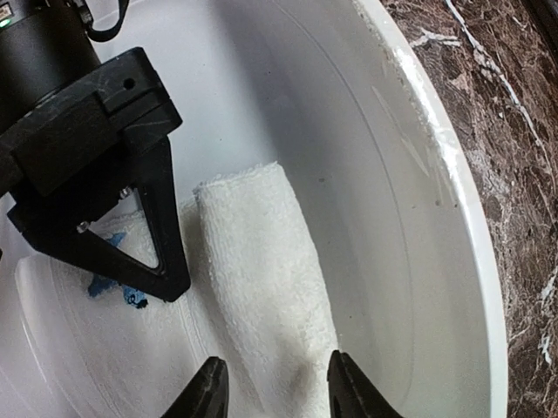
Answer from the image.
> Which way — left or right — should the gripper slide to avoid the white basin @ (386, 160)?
left
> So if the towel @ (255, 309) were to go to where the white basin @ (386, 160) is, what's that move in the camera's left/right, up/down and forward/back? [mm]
51 to the right, 58 up and 1 back
